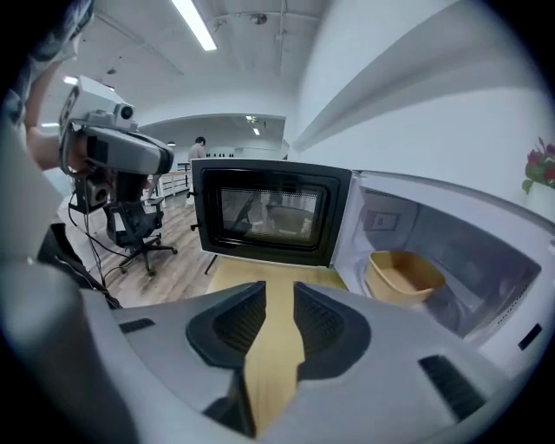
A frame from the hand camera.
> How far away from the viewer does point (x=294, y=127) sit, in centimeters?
248.1 centimeters
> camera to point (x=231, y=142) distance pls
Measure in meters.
4.089 meters
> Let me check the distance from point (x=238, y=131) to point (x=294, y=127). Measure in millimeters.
2534 millimeters
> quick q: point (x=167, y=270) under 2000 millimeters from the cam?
Yep
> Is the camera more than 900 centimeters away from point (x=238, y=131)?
Nope
